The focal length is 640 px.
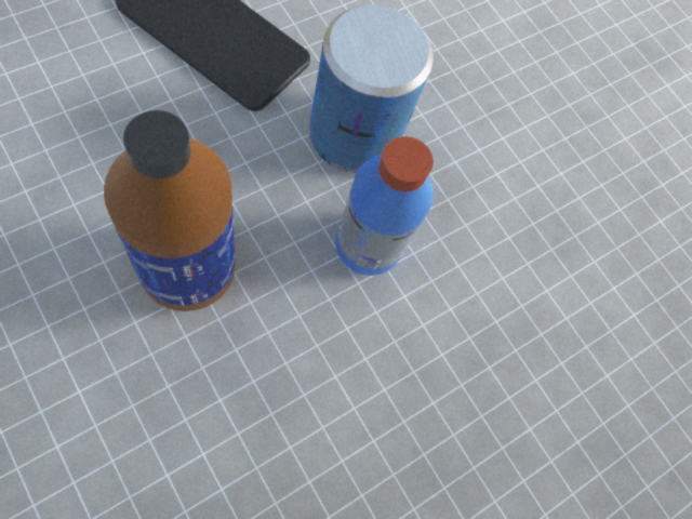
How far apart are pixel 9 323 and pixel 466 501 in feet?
1.08

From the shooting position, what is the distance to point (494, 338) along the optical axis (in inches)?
18.75

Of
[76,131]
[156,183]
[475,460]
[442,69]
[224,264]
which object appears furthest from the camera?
[442,69]

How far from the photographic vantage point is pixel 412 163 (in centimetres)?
37.0

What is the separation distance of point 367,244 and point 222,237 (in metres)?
0.10

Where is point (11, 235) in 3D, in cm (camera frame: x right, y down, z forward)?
(-23.5, -1.7, 45.2)

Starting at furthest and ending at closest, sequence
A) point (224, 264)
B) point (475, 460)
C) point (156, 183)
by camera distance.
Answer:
point (475, 460), point (224, 264), point (156, 183)

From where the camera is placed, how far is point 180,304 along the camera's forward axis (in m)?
0.43

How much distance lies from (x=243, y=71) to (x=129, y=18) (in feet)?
0.35

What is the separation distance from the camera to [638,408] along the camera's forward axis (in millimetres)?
473

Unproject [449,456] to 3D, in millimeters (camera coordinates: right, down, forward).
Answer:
(71, 135, 440)

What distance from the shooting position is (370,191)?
390 mm

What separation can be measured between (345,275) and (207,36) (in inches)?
9.07

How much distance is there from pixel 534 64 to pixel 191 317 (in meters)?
0.37

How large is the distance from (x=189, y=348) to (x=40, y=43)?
0.913 ft

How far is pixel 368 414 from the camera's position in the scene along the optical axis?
44.3 centimetres

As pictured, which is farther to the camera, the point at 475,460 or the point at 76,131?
the point at 76,131

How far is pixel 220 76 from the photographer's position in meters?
0.51

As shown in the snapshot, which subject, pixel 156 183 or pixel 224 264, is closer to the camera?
pixel 156 183

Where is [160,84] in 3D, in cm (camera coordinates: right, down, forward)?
(-14.8, -13.9, 51.3)

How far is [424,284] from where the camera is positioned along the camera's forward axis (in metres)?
0.48

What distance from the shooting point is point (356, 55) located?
415 millimetres
